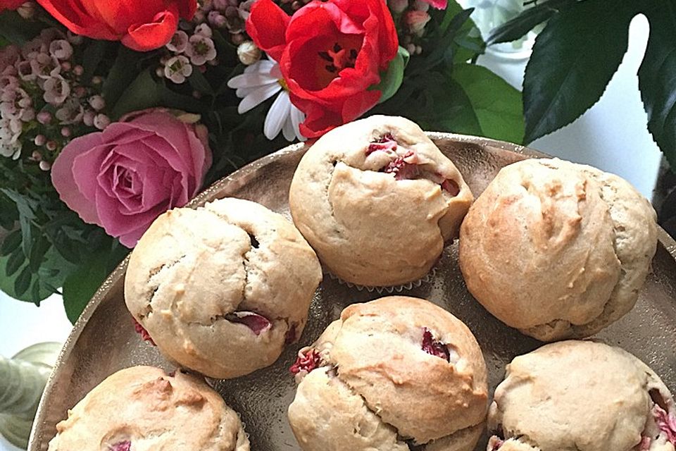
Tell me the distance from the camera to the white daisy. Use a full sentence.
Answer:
The distance between the lens and the white daisy is 0.497m.
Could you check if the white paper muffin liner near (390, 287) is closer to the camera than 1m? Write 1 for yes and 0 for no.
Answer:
1
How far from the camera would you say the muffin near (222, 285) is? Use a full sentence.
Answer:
From the lens, the muffin near (222, 285) is about 0.455m away.
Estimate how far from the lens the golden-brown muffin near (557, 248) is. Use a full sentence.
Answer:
Seen from the camera, the golden-brown muffin near (557, 248) lies at a depth of 0.455m.
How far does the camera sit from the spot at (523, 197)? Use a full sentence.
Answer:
From where the picture was taken, the spot at (523, 197) is about 0.466m away.
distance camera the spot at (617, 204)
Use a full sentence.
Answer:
The depth of the spot at (617, 204) is 0.466m.
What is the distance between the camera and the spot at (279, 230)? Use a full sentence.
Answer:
The depth of the spot at (279, 230) is 0.471m.
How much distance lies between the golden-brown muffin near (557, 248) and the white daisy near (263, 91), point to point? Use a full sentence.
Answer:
distance from the golden-brown muffin near (557, 248) to the white daisy near (263, 91) is roughly 0.132m
